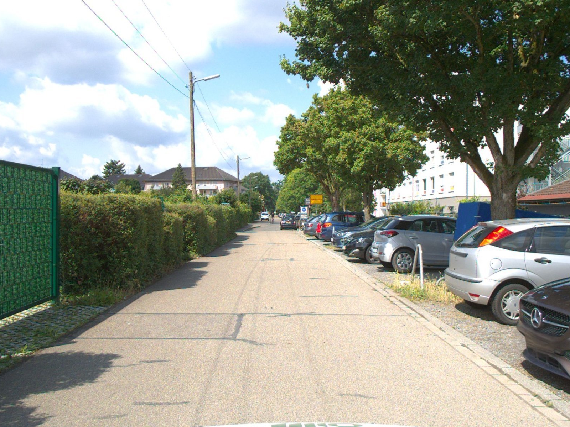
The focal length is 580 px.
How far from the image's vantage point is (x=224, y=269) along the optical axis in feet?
50.7

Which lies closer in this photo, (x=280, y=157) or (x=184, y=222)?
(x=184, y=222)

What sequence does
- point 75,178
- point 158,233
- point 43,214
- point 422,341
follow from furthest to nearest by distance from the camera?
1. point 75,178
2. point 158,233
3. point 43,214
4. point 422,341

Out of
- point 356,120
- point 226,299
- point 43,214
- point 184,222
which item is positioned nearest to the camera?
point 43,214

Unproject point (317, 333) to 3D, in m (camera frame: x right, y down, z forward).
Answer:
(0.42, 1.47, 7.37)

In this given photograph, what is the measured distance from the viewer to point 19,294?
8.05 metres

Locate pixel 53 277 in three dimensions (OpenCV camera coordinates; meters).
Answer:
(-3.72, 0.99, 9.27)

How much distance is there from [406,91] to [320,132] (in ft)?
48.3

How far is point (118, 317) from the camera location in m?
8.30

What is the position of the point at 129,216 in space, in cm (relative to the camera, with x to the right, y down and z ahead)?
(-286, 6, 1059)

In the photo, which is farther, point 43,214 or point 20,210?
point 43,214

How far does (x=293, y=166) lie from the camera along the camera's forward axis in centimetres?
4232

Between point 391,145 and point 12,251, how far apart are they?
1863 cm

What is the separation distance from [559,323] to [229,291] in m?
6.99

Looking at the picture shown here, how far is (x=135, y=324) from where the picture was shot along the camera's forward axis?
783 centimetres

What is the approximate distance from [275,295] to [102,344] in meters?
4.58

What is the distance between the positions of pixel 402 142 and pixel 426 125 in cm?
1327

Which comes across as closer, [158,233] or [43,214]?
[43,214]

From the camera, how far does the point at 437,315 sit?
8.86m

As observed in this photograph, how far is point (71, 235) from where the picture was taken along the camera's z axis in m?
9.76

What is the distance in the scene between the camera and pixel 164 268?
535 inches

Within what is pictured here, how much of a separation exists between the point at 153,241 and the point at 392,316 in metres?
5.68

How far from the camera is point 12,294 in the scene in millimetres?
7794
